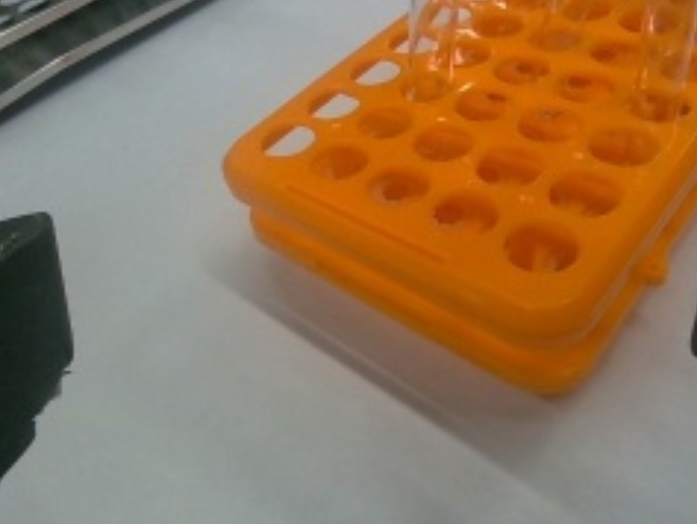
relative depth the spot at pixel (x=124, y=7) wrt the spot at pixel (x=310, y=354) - 6.3 inches
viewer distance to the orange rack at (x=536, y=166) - 7.1 inches
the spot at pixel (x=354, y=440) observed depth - 7.3 inches
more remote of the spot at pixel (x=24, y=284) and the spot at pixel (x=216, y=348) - The spot at pixel (x=216, y=348)
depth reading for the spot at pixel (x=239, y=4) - 15.6 inches
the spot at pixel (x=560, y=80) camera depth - 8.1 inches
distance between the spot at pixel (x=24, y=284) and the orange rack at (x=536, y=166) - 5.6 inches
